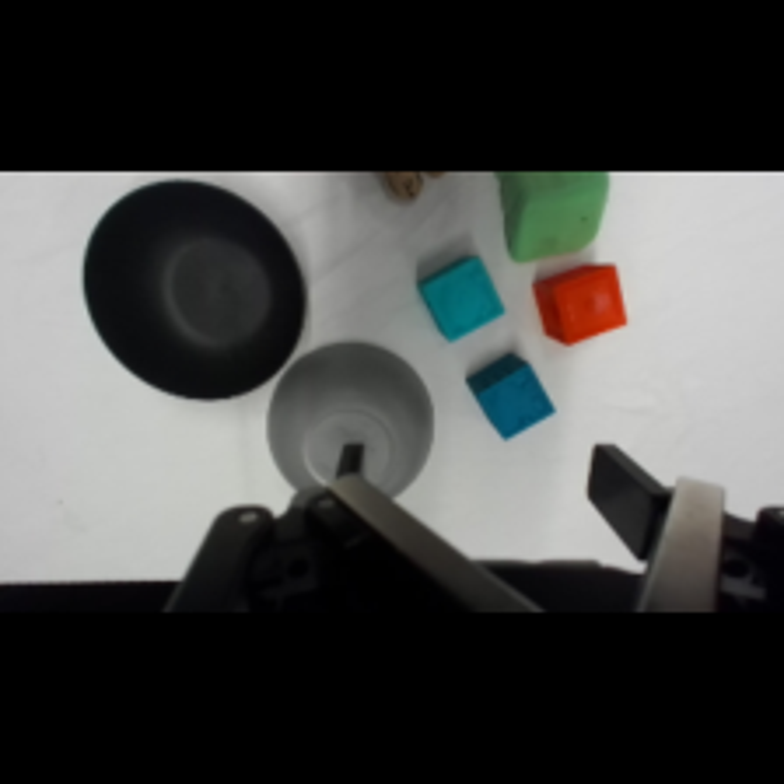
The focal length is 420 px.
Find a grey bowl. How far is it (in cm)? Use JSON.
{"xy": [351, 411], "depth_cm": 38.6}
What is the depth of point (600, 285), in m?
0.373
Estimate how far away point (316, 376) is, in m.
0.404
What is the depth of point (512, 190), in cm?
36.9
